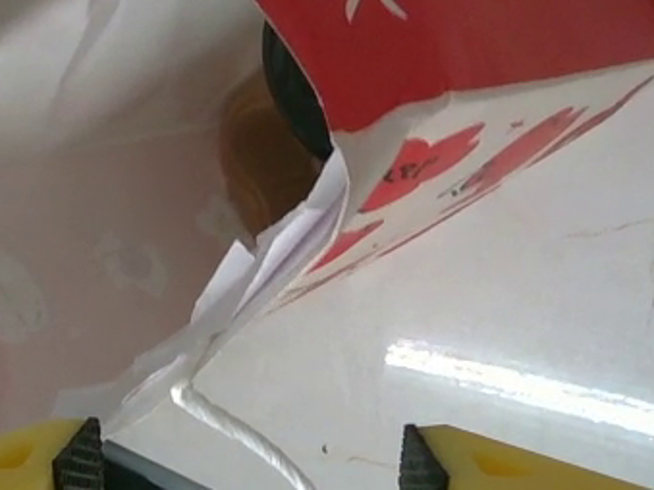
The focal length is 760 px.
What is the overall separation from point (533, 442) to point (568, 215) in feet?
0.38

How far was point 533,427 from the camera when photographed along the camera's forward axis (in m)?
0.39

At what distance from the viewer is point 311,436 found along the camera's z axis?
0.47m

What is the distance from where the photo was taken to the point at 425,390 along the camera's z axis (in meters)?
0.42

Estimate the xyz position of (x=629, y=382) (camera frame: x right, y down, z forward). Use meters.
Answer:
(0.133, 0.060, 0.358)

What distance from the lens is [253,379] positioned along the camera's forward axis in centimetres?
49.0

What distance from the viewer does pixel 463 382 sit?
15.97 inches

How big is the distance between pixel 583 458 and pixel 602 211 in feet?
0.39

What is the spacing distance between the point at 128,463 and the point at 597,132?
0.43m

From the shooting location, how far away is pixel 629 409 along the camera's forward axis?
0.36 metres

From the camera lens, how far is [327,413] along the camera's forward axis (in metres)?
0.46

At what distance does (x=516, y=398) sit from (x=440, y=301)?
5.8cm

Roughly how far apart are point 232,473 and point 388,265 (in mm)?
203

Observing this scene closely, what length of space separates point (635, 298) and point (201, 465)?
0.32m

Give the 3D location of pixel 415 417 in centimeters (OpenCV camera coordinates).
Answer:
(4.7, 9.3, 42.6)

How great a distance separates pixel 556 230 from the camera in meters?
0.36

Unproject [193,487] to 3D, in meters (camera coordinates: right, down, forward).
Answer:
(-0.096, 0.173, 0.548)

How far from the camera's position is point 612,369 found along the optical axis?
36.1 centimetres
